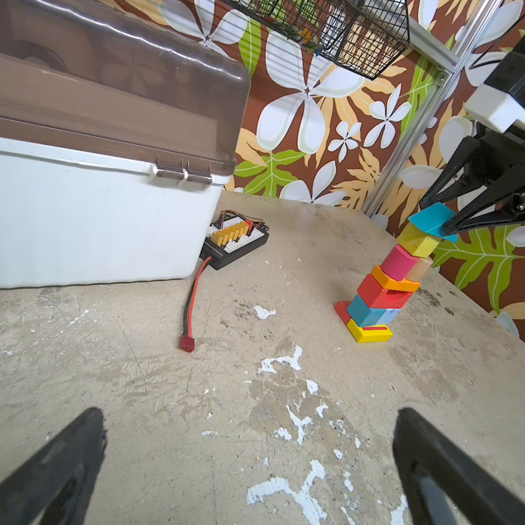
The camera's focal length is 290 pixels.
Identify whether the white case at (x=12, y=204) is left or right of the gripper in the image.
left
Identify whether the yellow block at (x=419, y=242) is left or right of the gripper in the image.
right
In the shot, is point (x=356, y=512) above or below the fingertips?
below
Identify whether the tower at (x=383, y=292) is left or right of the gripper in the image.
right
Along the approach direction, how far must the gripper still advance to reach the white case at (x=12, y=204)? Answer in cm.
~15.0 cm
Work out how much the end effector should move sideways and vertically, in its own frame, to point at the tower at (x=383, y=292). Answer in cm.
right: 16.7 cm / down: 10.6 cm
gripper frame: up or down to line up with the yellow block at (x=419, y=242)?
down
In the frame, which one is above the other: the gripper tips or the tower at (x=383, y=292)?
the tower at (x=383, y=292)
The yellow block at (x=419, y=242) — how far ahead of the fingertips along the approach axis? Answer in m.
~0.237 m
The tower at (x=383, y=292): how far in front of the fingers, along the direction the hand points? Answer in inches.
~9.4 in
